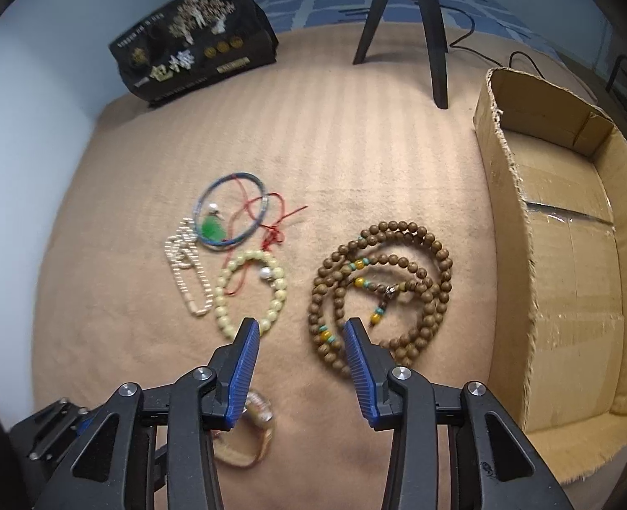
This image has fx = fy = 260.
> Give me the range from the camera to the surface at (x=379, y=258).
15.4 centimetres
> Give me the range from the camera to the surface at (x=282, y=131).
22.1 centimetres
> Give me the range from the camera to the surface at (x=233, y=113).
25.3 centimetres
